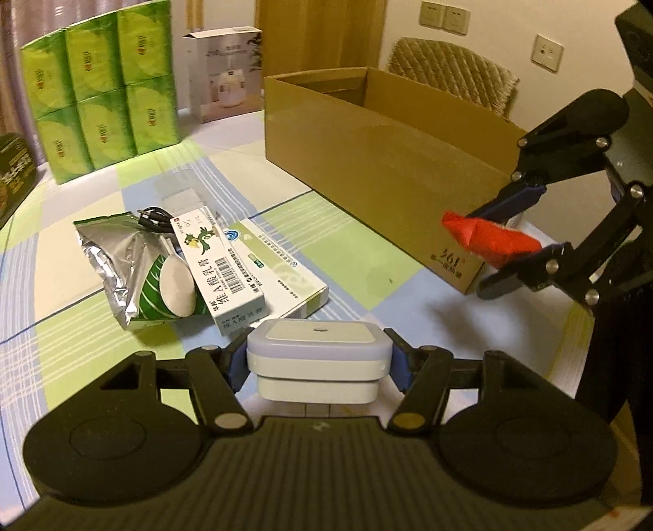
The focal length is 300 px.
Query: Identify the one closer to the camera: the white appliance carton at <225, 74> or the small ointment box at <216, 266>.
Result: Closer: the small ointment box
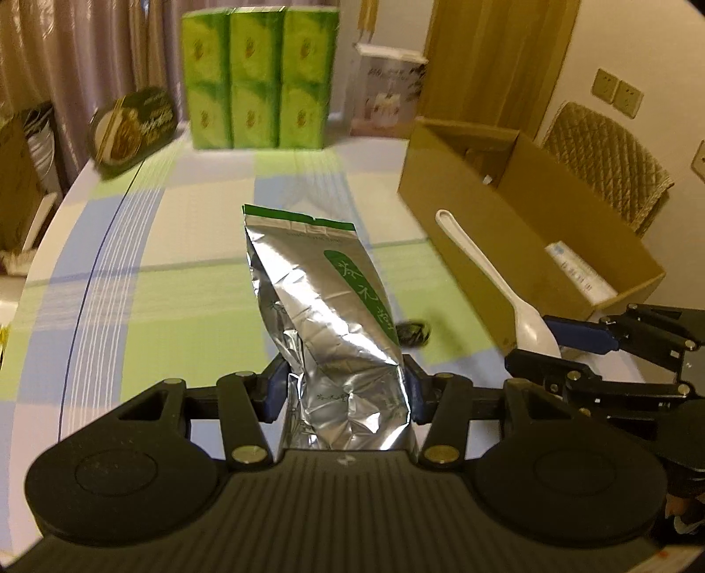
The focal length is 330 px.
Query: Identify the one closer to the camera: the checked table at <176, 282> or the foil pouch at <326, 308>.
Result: Closer: the foil pouch
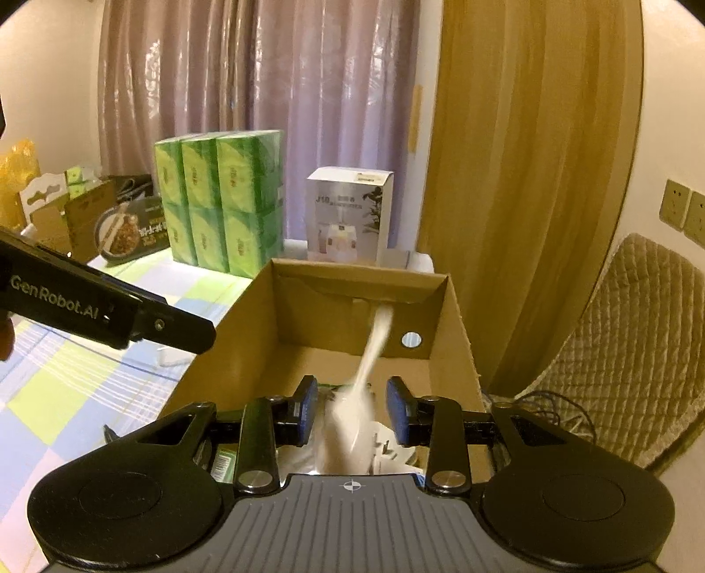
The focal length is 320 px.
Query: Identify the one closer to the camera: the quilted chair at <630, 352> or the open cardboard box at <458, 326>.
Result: Closer: the open cardboard box
